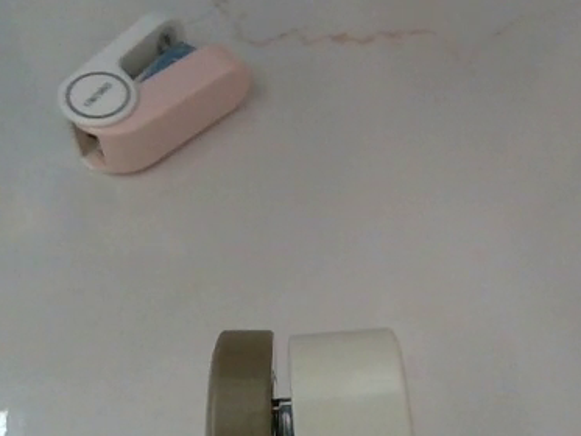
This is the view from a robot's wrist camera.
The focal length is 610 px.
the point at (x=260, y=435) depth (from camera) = 7.4 cm
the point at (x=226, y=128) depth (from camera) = 24.3 cm
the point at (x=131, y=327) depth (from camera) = 19.4 cm
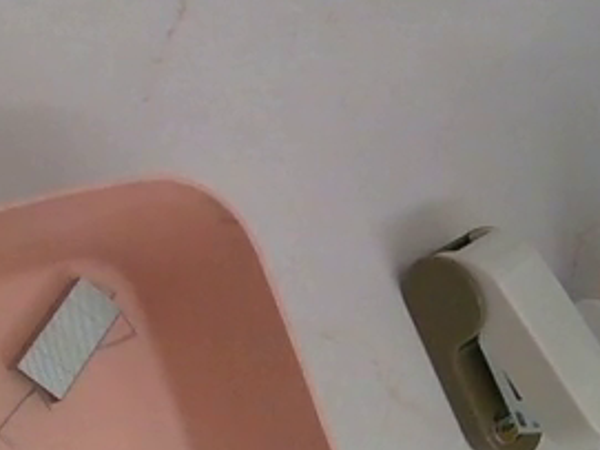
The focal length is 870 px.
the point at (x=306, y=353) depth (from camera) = 23.2 cm
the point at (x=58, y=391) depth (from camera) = 18.2 cm
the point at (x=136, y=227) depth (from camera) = 18.1 cm
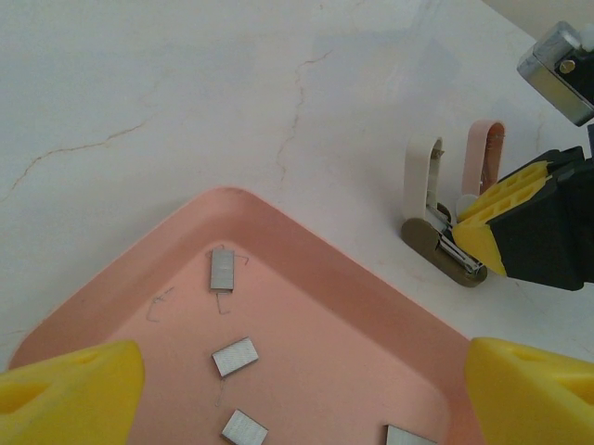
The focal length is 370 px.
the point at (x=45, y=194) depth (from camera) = 21.3 cm
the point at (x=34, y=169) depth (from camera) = 22.1 cm
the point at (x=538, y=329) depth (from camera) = 24.3 cm
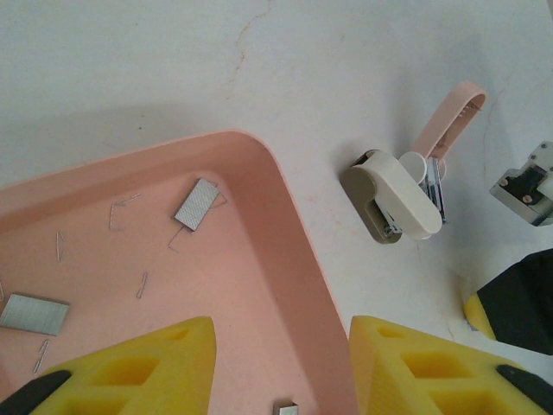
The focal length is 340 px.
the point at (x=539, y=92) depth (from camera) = 43.7 cm
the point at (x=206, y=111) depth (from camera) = 18.8 cm
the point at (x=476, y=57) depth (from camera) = 36.4 cm
